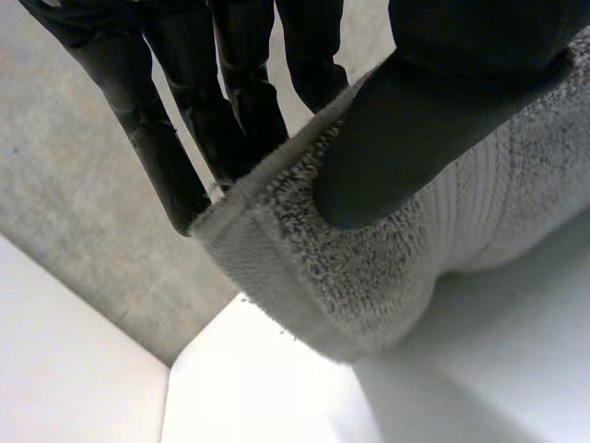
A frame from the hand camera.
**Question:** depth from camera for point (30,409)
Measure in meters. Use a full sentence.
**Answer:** The camera is separated from point (30,409) by 0.428 m.

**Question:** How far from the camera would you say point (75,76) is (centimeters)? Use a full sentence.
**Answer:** The range from the camera to point (75,76) is 62.8 cm.

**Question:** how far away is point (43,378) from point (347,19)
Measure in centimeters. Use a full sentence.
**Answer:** The 3D distance between point (347,19) and point (43,378) comes to 81.1 cm.

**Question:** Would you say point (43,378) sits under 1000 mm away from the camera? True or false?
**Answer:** True

